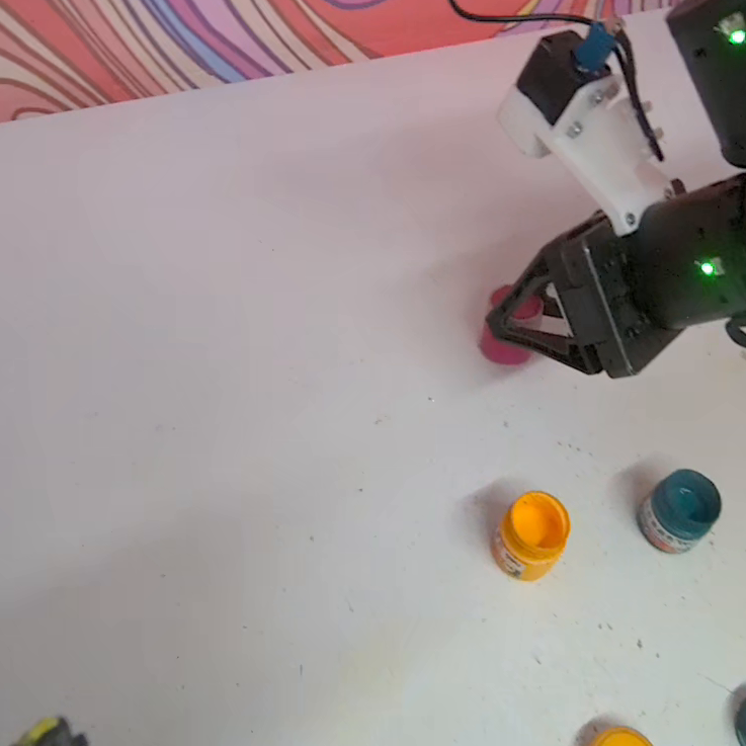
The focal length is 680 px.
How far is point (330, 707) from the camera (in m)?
0.296
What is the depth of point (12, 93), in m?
0.485
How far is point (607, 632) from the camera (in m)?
0.335
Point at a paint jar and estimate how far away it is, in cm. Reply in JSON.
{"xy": [527, 542], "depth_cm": 33.2}
